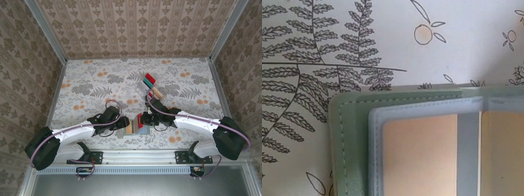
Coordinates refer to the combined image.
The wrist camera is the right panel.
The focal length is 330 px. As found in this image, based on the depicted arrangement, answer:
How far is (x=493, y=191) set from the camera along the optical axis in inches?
5.40

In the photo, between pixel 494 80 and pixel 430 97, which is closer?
pixel 430 97

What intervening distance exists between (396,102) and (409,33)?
1.07 inches

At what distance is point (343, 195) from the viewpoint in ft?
0.37

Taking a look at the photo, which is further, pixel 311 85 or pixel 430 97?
pixel 430 97

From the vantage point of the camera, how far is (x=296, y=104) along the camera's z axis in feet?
0.35

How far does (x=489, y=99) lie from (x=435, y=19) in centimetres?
4.1

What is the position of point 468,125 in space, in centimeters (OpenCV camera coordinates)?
(3.2, 1.1, 13.6)

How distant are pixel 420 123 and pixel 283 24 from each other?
0.191 ft

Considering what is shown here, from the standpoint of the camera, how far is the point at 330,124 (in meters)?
0.11

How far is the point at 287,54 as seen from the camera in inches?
4.11

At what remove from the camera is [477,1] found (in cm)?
14.4

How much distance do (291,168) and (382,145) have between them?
0.101 ft

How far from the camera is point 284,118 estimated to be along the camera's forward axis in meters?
0.10

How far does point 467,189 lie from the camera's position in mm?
137

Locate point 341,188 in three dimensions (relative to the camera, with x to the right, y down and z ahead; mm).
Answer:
(-18, 31, 113)

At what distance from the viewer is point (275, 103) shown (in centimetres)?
10.3

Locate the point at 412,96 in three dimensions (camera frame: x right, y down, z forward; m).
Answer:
(0.008, -0.001, 0.126)

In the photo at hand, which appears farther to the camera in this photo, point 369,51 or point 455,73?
point 455,73

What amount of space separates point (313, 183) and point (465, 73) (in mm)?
77

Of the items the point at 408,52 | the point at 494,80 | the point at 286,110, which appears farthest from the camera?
the point at 494,80

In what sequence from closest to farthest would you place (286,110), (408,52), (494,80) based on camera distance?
(286,110), (408,52), (494,80)

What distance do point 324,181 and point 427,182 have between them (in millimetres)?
40
